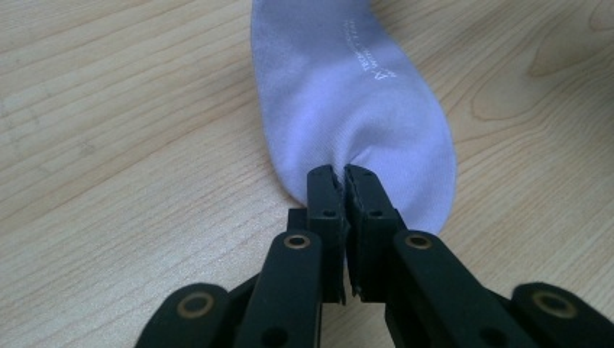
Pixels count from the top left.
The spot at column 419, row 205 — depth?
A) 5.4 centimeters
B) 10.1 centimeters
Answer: B
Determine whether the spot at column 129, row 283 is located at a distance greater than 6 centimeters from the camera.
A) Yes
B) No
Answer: A
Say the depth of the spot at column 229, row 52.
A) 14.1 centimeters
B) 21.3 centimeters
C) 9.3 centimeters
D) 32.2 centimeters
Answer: A
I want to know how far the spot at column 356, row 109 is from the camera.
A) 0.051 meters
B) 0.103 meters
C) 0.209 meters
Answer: B
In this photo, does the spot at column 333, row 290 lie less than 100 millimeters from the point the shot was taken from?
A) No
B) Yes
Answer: B
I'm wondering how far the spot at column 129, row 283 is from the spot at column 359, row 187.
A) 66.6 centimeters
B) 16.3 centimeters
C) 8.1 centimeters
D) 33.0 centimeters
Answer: C
